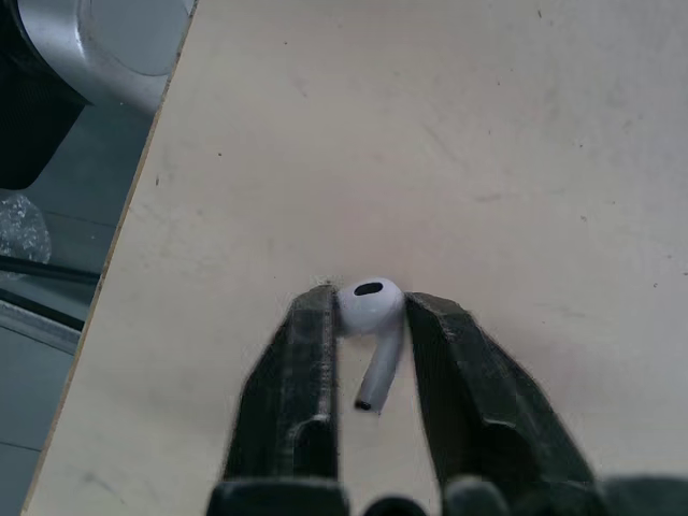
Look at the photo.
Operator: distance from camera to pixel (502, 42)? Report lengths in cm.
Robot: ~10.5 cm
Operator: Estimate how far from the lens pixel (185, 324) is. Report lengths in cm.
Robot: ~10.6 cm
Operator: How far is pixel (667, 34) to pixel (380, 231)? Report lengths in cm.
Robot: ~9.0 cm
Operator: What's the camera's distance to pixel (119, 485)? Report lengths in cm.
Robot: ~10.7 cm
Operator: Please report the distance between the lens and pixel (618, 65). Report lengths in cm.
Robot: ~10.6 cm
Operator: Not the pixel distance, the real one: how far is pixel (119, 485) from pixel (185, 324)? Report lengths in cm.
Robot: ~4.6 cm
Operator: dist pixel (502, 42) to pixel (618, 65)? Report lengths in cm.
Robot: ~3.1 cm
